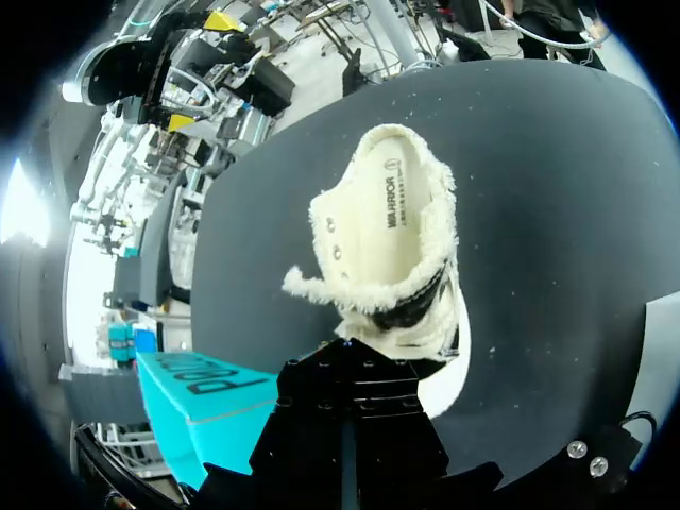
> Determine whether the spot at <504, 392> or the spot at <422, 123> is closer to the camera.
the spot at <504, 392>
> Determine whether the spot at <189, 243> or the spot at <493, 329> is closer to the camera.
the spot at <493, 329>
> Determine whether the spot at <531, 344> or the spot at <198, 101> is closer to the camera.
the spot at <531, 344>
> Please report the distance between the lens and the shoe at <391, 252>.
about 194 mm
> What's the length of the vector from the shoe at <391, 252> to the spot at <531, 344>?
about 156 mm
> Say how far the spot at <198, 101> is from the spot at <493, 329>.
about 2633 mm
